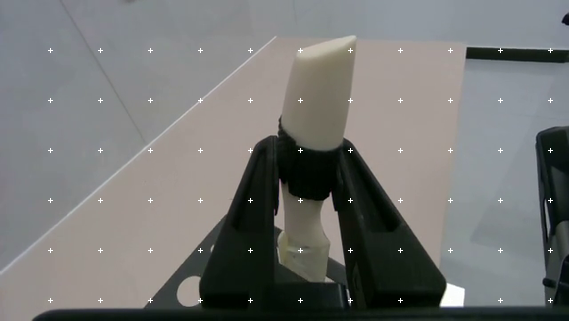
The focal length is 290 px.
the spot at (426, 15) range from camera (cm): 196.1
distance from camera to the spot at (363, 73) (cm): 74.3
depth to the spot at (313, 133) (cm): 9.4
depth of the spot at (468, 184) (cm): 140.9
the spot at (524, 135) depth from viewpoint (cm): 162.3
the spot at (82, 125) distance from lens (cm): 50.3
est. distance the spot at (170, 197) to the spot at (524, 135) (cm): 191.4
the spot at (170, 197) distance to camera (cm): 53.0
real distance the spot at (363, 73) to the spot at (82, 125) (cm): 62.2
